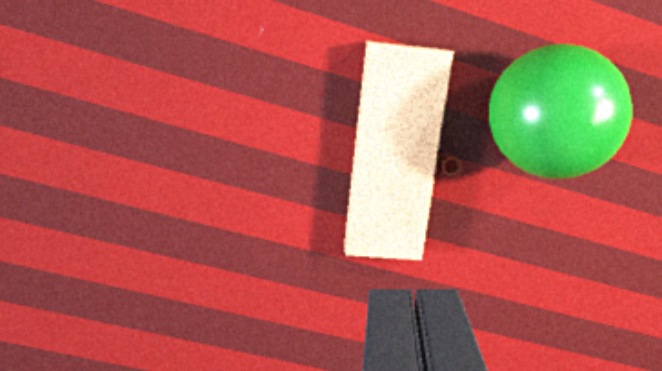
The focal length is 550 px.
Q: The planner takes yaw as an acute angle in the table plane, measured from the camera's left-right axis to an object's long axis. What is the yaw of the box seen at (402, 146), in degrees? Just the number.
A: 85
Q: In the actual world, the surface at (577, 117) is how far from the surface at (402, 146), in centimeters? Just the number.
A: 7.6
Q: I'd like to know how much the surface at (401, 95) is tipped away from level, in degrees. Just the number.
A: 0
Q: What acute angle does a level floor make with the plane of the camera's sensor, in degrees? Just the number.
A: 19
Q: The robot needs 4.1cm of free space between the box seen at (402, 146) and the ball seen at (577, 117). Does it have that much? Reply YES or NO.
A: NO
